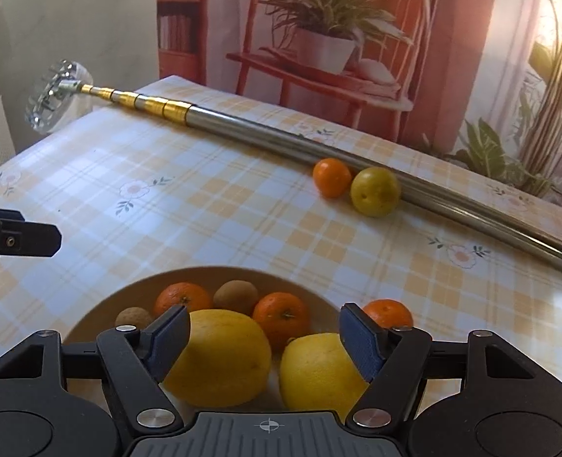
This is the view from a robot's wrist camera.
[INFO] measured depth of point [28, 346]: 7.1 cm
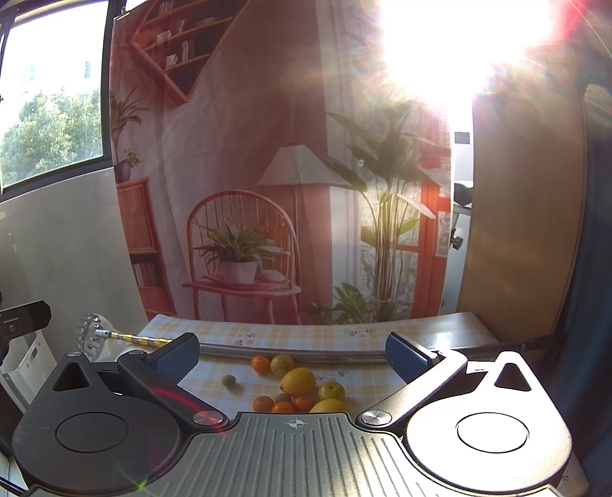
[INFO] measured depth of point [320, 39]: 66.0 cm
